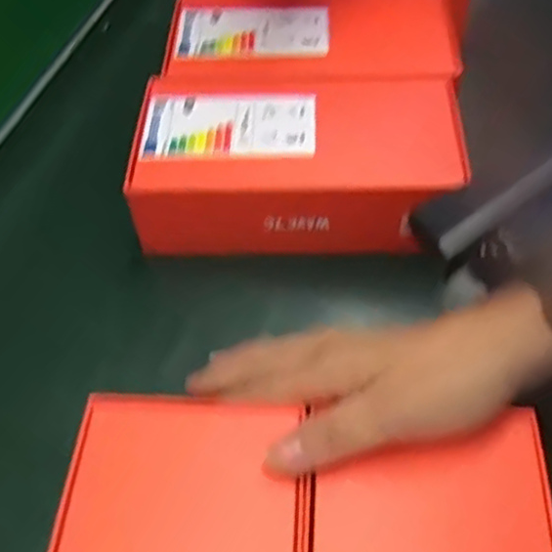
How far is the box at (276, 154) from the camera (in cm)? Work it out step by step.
Edges: (125, 171), (469, 169)
Actual size ≈ 20.1 cm
Size in pixels = √((469 − 125)² + (171 − 169)²) = 344 px
Focal length ≈ 720 px
Distance = focal length × actual size ÷ size in pixels = 720 × 20.1 ÷ 344 = 42.1 cm
